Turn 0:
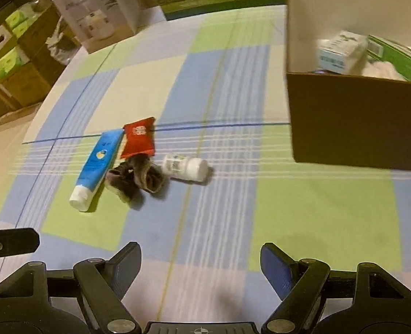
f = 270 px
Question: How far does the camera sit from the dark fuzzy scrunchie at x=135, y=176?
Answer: 292 mm

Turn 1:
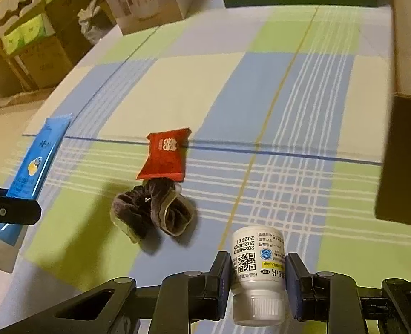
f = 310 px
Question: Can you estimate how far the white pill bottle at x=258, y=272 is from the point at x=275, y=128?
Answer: 210 mm

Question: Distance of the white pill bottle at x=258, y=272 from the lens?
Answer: 121 mm

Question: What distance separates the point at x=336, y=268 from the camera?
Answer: 202 mm

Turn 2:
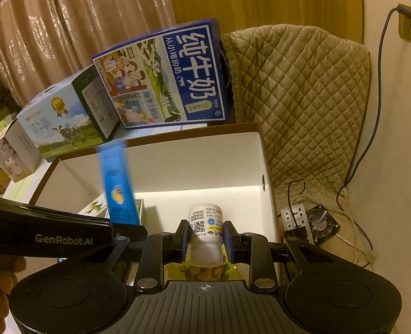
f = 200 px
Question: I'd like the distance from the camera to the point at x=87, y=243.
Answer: 95 mm

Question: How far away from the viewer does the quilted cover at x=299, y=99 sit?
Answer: 440 mm

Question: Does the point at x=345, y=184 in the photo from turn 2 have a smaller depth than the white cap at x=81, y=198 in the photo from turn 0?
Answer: no

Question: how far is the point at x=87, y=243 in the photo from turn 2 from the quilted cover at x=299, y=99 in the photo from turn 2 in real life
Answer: 506 mm

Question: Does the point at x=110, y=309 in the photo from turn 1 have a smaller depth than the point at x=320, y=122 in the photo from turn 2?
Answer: yes

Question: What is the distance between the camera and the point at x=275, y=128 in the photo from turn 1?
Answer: 309 mm

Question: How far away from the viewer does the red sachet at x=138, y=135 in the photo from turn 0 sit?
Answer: 351 mm

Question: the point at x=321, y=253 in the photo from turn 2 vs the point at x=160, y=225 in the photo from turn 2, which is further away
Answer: the point at x=160, y=225 in the photo from turn 2

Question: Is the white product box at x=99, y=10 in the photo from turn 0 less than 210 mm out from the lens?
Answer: no

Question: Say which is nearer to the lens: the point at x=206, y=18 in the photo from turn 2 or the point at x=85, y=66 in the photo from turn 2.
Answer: the point at x=206, y=18 in the photo from turn 2

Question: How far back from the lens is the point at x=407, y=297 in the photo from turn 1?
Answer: 69 mm

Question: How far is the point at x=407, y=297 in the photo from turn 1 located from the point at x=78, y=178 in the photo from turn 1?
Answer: 354 mm

